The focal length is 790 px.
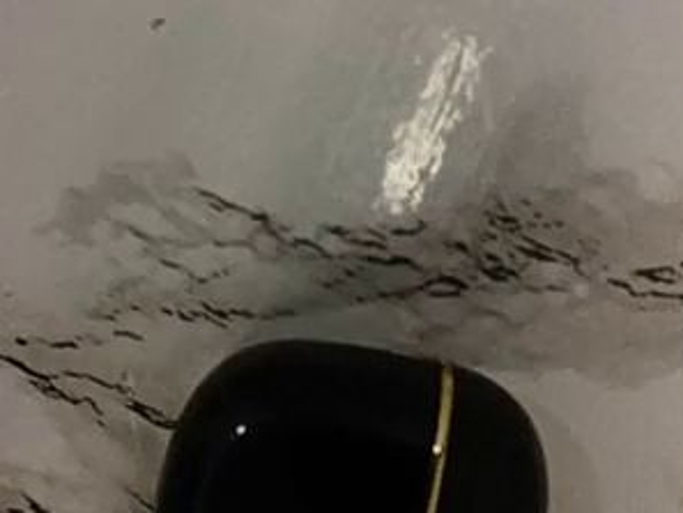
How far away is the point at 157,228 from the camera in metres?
0.103

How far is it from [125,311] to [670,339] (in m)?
0.073

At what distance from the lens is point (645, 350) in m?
0.101

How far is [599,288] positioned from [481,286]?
0.052ft

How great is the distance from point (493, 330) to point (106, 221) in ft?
0.174

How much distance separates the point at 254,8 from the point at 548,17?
40mm

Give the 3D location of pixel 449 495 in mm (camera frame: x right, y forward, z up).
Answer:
(12, 83, -26)

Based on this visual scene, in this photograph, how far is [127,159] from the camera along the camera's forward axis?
4.08 inches

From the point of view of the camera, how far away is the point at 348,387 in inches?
3.41

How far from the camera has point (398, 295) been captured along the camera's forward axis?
10.2 centimetres

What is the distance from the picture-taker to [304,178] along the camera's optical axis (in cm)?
10.3

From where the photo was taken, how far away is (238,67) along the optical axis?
0.104m

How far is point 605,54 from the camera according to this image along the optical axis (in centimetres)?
10.2

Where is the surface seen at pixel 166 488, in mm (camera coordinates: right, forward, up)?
(-20, 89, -28)

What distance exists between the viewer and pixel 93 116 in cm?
10.4

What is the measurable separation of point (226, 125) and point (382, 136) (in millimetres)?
21

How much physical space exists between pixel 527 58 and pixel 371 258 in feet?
0.112

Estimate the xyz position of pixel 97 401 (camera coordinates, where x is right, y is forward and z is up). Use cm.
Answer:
(-3.3, 10.3, -2.0)
